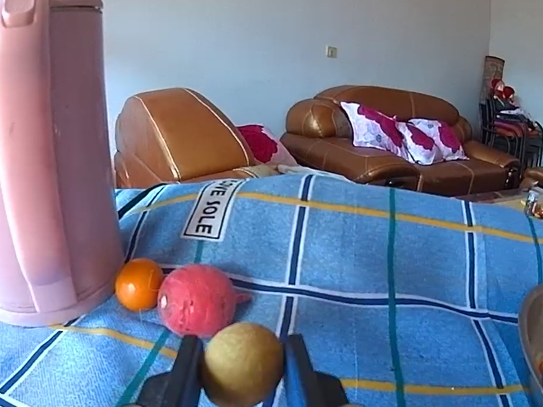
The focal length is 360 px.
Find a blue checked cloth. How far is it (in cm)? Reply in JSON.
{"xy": [371, 265], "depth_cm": 27.6}
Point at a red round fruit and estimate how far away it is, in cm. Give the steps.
Location: (197, 299)
Endpoints: (177, 333), (217, 268)
Apparent size = sqrt((217 - 177)^2 + (333 - 268)^2) = 76 px
Actual size ≈ 4.9 cm
Distance from the camera = focal length * actual size / apparent size = 360 * 4.9 / 76 = 23.2 cm
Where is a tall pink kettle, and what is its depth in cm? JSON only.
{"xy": [29, 153], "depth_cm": 13.4}
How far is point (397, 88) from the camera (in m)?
2.820
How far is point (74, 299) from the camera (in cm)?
24.1
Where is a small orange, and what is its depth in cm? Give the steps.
Location: (138, 284)
Endpoints: (130, 310), (146, 258)
Apparent size = sqrt((146 - 130)^2 + (310 - 258)^2) = 54 px
Actual size ≈ 3.9 cm
Distance from the camera = focal length * actual size / apparent size = 360 * 3.9 / 54 = 26.0 cm
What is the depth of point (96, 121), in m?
0.225
